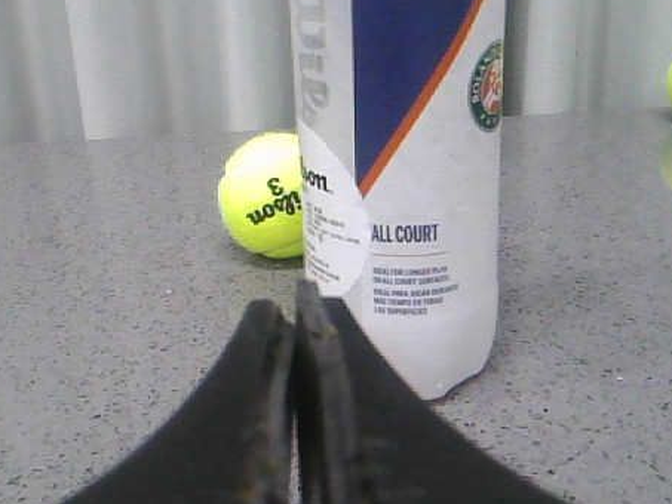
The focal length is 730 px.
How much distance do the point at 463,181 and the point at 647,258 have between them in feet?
0.584

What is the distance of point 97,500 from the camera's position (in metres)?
0.065

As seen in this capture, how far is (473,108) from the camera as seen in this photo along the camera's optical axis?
23.5 cm

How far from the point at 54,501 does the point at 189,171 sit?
343 millimetres

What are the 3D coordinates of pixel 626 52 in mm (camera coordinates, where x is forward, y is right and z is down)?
(668, 264, -182)

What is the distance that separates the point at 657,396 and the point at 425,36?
6.20 inches

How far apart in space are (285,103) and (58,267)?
1.024 feet

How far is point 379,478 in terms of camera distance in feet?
0.234

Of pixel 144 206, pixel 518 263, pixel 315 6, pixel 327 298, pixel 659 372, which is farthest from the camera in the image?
pixel 144 206

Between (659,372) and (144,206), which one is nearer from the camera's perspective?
(659,372)

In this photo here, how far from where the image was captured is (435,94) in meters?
0.228

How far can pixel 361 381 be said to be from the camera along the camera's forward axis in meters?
0.090

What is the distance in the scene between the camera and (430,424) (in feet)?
0.269

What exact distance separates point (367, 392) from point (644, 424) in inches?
8.18

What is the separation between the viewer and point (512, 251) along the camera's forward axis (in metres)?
0.395

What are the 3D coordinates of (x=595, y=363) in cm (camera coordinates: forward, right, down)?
(29.7, 10.1, 4.3)

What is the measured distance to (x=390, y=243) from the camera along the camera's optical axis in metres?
0.248

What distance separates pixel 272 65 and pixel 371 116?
1.393 feet

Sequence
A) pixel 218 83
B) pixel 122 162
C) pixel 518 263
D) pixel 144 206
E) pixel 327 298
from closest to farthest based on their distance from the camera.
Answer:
pixel 327 298 < pixel 518 263 < pixel 144 206 < pixel 122 162 < pixel 218 83

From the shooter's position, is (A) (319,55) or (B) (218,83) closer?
(A) (319,55)

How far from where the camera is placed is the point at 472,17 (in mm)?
221

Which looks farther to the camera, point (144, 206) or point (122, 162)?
point (122, 162)

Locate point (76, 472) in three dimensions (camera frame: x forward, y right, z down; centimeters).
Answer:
(25.0, -8.7, 7.4)
